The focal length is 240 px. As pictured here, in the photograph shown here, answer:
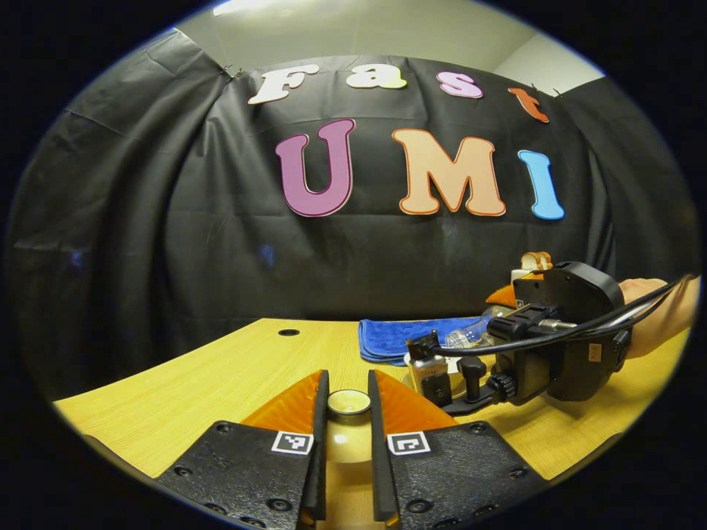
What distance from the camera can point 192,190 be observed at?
559mm

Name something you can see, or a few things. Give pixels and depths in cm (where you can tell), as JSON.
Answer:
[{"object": "yellow teacup lid", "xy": [347, 440]}, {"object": "clear water bottle", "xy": [468, 335]}, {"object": "wooden table", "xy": [211, 375], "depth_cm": 27.1}, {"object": "folded blue cloth", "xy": [395, 337], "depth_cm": 43.5}, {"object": "cable", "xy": [608, 316]}]

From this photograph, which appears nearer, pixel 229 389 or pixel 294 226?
pixel 229 389

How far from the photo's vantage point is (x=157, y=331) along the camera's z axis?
1.555 ft

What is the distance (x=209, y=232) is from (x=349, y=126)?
0.523 m

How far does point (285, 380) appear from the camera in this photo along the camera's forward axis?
292mm

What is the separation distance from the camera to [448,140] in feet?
2.042

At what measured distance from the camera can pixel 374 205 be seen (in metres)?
0.639

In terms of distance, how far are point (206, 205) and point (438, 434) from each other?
2.527 feet

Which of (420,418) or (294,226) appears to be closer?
(420,418)

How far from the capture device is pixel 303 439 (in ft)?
0.207

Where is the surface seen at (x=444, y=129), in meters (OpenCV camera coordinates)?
(0.305, -0.515, 0.624)

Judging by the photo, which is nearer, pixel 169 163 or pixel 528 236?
pixel 169 163

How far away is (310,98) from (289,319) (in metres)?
0.894

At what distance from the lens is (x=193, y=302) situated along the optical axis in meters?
0.564

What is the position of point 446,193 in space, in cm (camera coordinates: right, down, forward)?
(27.0, -23.7, 61.7)

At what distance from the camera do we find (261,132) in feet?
2.168

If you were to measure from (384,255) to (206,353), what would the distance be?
518mm
